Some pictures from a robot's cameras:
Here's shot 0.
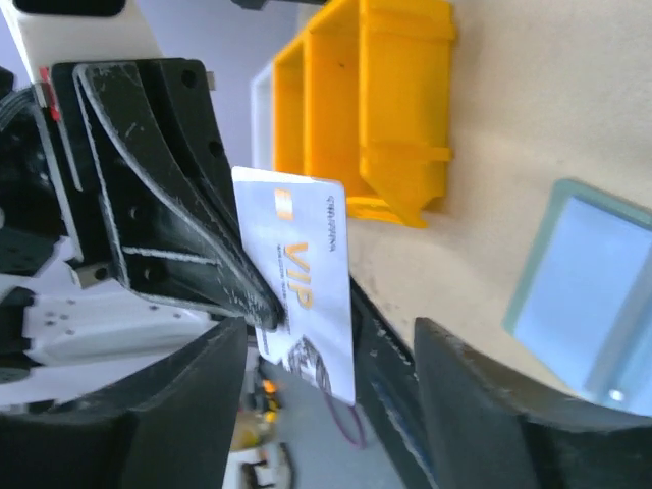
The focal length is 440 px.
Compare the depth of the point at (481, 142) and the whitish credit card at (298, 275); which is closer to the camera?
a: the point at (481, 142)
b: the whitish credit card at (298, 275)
b
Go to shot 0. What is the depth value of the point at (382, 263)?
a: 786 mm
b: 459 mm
b
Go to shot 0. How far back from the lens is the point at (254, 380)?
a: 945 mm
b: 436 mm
a
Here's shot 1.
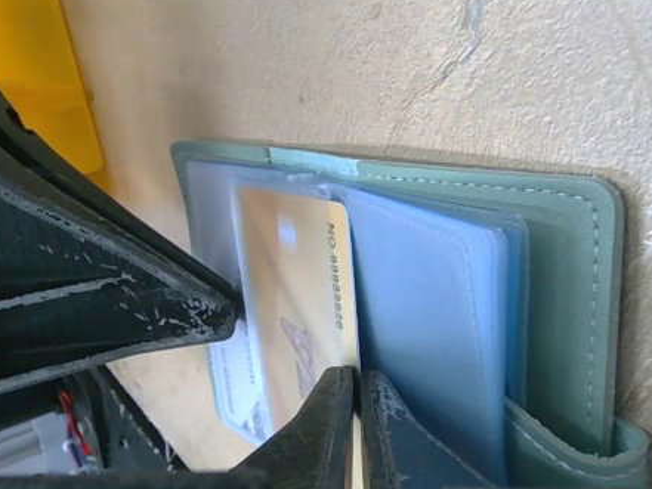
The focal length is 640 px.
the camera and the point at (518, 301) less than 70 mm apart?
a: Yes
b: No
b
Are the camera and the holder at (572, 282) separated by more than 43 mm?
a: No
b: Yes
b
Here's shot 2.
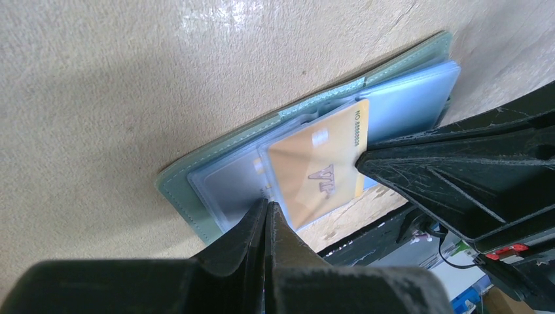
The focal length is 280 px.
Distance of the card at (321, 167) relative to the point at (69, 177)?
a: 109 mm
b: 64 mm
a
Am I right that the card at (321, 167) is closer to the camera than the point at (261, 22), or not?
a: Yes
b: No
b
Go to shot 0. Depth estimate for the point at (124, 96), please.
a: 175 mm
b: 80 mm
a
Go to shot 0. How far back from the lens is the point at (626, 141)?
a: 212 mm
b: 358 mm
a
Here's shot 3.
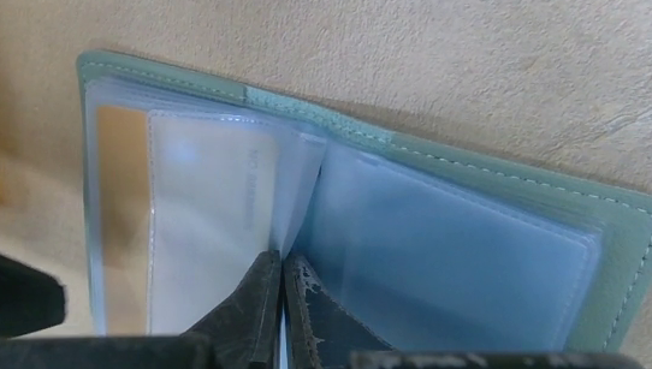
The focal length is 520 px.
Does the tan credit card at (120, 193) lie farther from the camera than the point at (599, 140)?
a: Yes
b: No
a
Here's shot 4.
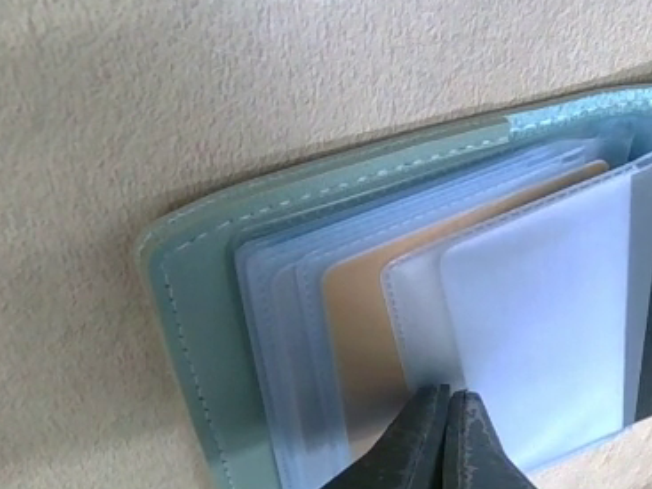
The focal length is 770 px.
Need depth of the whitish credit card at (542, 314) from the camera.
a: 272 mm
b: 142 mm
b
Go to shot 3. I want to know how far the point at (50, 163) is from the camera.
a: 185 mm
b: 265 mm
a
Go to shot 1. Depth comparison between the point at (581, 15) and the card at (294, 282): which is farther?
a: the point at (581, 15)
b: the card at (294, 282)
b
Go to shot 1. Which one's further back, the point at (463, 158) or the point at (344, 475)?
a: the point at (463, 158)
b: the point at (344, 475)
a
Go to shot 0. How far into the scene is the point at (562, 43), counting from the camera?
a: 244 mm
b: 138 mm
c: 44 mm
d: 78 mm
a
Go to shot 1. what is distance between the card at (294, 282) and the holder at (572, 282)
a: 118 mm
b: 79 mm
b
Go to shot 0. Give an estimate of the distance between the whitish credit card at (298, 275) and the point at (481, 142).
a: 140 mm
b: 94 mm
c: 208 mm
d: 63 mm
c
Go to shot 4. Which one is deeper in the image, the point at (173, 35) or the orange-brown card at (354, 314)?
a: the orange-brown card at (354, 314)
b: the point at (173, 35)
a
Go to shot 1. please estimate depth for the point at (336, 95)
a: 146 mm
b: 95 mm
a
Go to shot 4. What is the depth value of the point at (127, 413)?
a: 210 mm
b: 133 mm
b
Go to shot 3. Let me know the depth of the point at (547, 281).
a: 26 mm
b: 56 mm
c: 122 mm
c
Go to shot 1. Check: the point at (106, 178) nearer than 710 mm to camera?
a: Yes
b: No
a
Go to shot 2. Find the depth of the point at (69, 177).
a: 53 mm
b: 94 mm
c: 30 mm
b
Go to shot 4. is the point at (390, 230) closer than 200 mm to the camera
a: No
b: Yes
b
